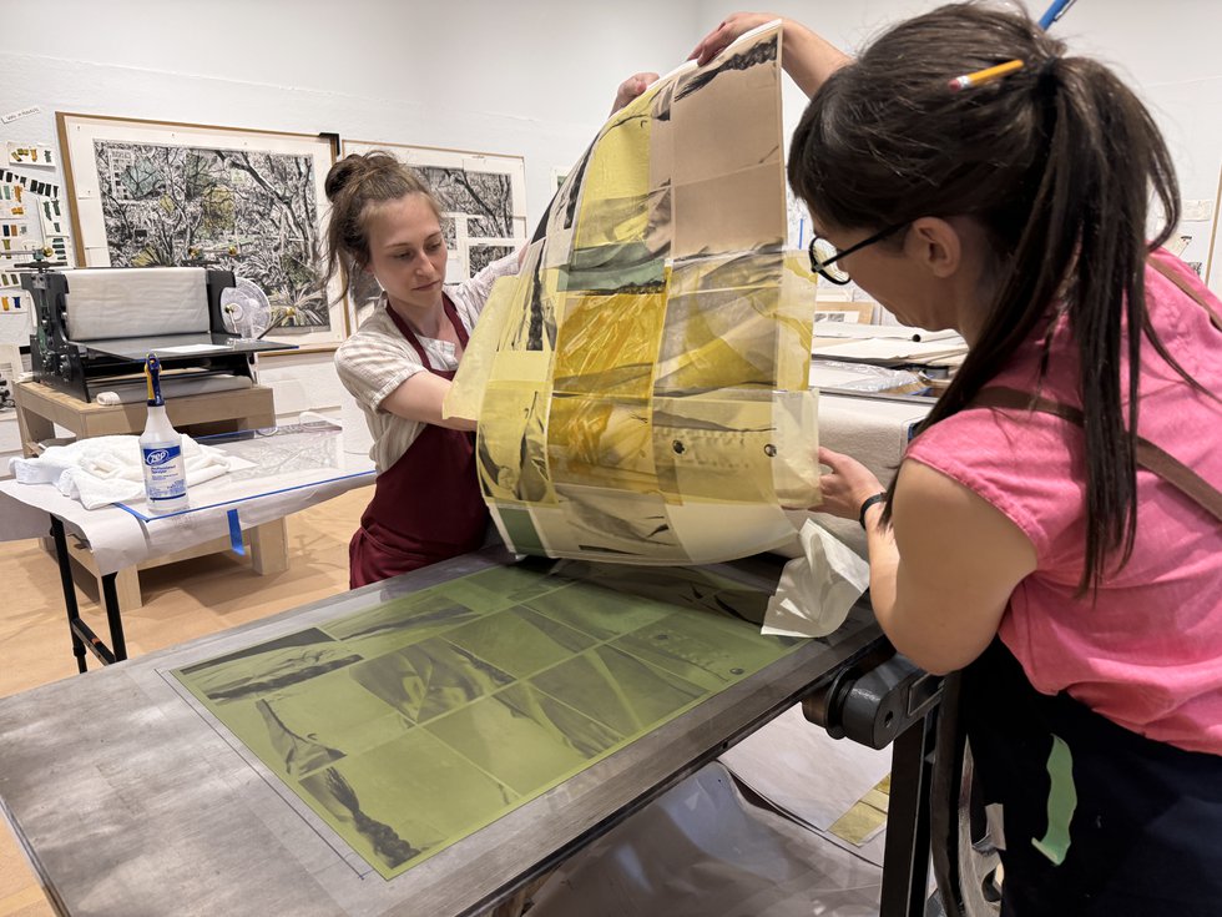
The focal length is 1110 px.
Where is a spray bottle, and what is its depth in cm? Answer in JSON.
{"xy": [161, 451], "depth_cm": 221.6}
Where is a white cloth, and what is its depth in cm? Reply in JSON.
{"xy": [114, 468], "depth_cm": 244.4}
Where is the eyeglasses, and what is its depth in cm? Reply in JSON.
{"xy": [834, 253], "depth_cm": 126.9}
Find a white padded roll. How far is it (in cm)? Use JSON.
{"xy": [136, 302], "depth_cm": 338.3}
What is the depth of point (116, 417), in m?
3.145
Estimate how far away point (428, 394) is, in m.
1.785
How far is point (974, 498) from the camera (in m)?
1.099
